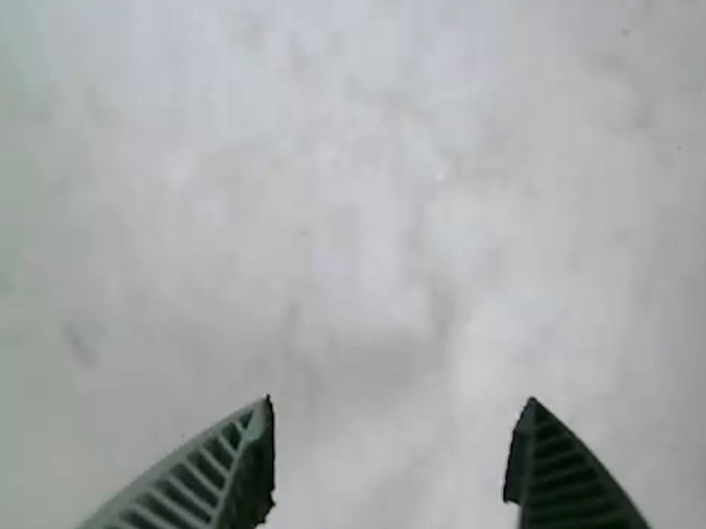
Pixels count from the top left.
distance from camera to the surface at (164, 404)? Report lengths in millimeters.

144 millimeters.

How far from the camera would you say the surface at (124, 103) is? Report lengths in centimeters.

14.2 centimeters.

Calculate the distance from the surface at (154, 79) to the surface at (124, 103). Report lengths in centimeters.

0.8 centimeters.

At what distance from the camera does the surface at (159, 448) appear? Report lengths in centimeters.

14.4 centimeters.

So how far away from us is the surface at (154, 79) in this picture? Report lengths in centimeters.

14.1 centimeters.

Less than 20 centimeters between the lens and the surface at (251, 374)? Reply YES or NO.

YES.

